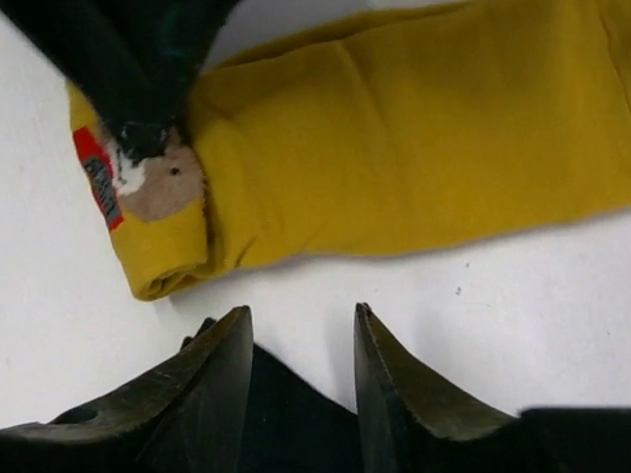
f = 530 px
how far away is the yellow sock at pixel <443, 124> from the camera in this shot
A rough figure will do. Answer in a sentence.
=> The yellow sock at pixel <443, 124> lies at roughly 18 centimeters from the camera.
how far away is the black sock at pixel <295, 452> from the camera in this shot
A rough figure will do. Answer in a sentence.
=> The black sock at pixel <295, 452> lies at roughly 19 centimeters from the camera.
how far away is the spot at <496, 413> from the camera in this shot
A rough figure will do. Answer in a sentence.
=> The spot at <496, 413> lies at roughly 8 centimeters from the camera.
how far away is the spot at <406, 319> from the camera in this shot
A rough figure will do. Answer in a sentence.
=> The spot at <406, 319> lies at roughly 20 centimeters from the camera.
how far away is the spot at <187, 312> from the camera in this shot
A rough figure will do. Answer in a sentence.
=> The spot at <187, 312> lies at roughly 21 centimeters from the camera.
